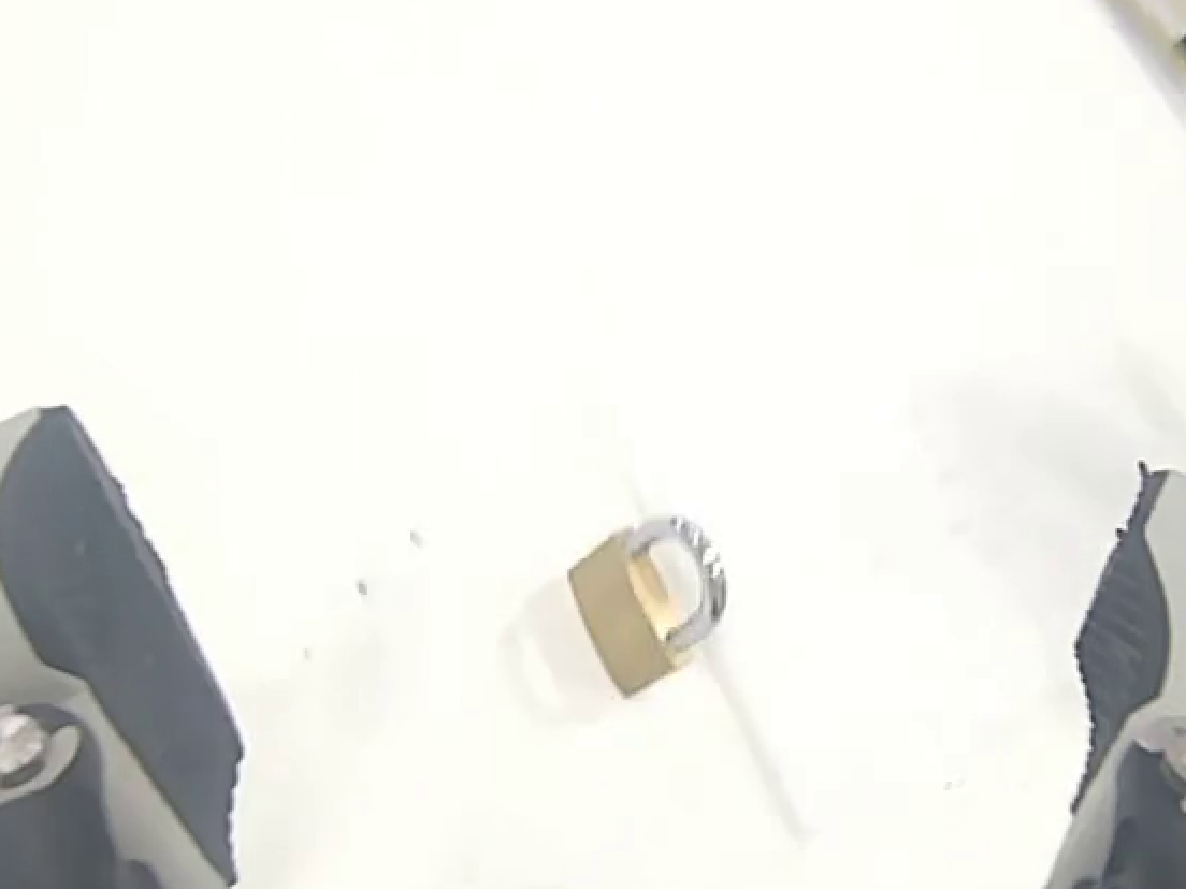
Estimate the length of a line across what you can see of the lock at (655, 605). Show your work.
Real size ≈ 4.5 cm
Opposite edges: (614, 532), (689, 665)
Size in the image = sqrt((689 - 614)^2 + (665 - 532)^2) = 153 px
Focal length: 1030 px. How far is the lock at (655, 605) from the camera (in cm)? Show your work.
Depth = focal length * real size / size in the image = 1030 * 4.5 / 153 = 30.3 cm
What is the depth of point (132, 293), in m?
0.303
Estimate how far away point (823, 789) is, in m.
0.342
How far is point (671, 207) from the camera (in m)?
0.447
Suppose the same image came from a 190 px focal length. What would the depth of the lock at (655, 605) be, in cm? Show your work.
Depth = focal length * real size / size in the image = 190 * 4.5 / 153 = 5.6 cm
